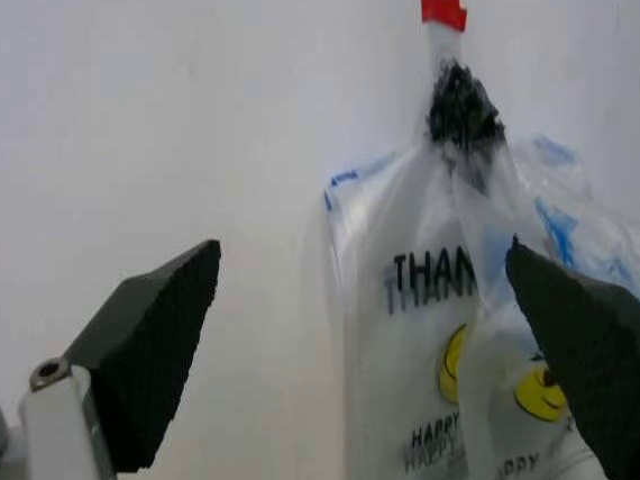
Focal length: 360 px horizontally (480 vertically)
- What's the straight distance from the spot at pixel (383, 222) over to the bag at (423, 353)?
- 12.1 cm
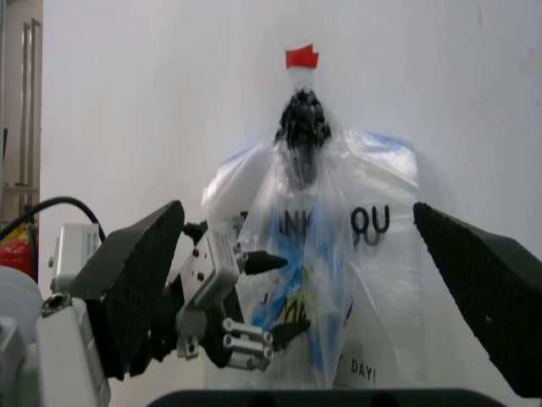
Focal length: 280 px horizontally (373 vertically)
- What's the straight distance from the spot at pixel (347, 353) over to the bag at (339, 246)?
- 11.7 cm
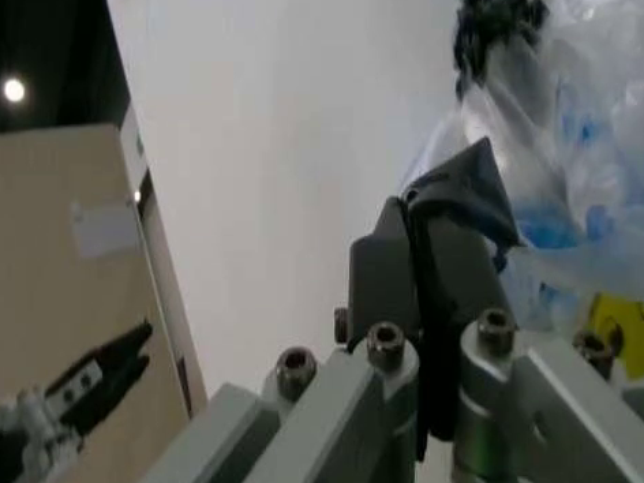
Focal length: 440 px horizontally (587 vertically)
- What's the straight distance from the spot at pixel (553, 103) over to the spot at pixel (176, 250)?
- 83.1 cm
